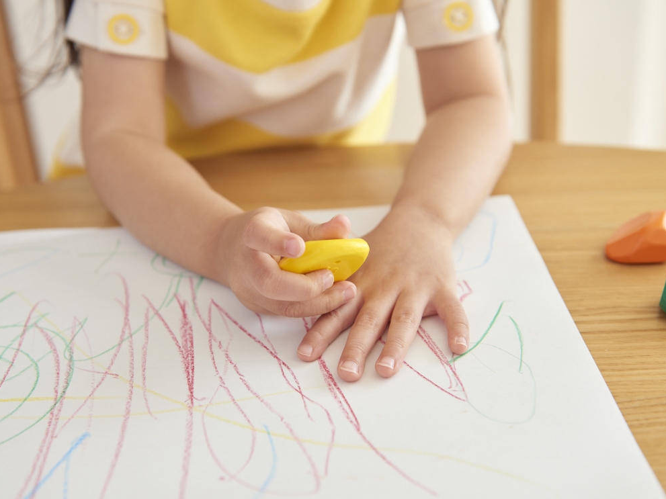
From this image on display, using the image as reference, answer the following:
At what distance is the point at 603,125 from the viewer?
126 cm

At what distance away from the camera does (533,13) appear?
0.68m

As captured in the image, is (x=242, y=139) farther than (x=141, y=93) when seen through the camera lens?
Yes

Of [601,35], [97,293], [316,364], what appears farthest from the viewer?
[601,35]

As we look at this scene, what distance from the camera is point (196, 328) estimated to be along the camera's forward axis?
320mm

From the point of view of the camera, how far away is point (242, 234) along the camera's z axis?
30cm

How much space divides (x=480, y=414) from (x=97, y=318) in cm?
21

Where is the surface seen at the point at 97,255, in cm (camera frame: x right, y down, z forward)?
(-16, 0, 40)

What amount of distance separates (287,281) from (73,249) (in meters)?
0.20

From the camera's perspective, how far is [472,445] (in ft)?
0.77

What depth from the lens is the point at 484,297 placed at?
0.33m

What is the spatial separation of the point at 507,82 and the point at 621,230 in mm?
258

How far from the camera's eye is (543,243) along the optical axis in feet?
1.26

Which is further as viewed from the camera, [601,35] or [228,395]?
[601,35]

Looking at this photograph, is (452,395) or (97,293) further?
(97,293)

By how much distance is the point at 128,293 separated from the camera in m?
0.36

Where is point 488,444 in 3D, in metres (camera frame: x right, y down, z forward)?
(0.06, 0.08, 0.24)

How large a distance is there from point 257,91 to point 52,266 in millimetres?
242

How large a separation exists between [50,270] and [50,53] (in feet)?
3.45

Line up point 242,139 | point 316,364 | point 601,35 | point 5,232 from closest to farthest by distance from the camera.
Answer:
point 316,364 → point 5,232 → point 242,139 → point 601,35

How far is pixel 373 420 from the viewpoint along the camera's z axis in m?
0.25

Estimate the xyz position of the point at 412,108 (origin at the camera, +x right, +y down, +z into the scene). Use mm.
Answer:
(162, -286, 1214)

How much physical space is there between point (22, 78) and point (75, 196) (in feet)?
3.06
